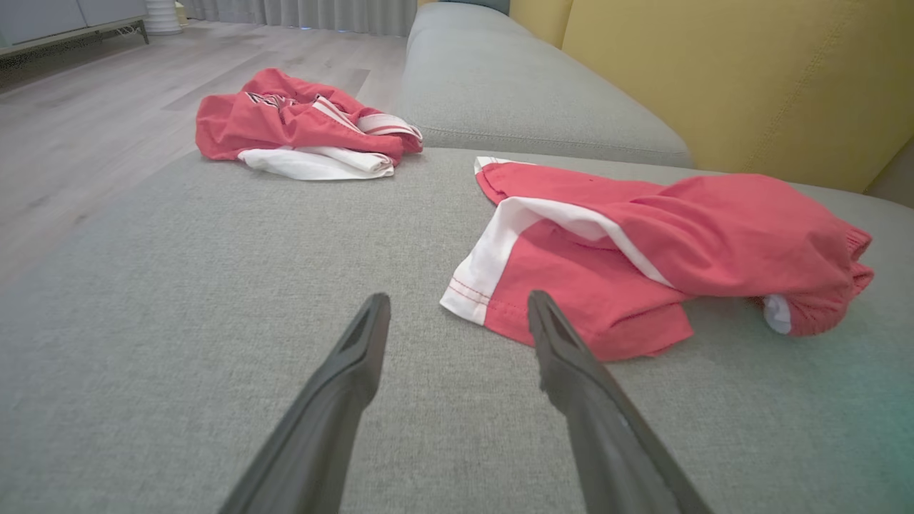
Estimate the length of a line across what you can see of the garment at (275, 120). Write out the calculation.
True size ≈ 21.5 cm
Edge pixels: (201, 103), (407, 152)
Apparent size = √((407 - 201)² + (152 - 103)²) = 212 px
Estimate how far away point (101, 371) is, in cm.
16.7
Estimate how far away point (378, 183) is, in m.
0.32
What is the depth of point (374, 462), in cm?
15.1
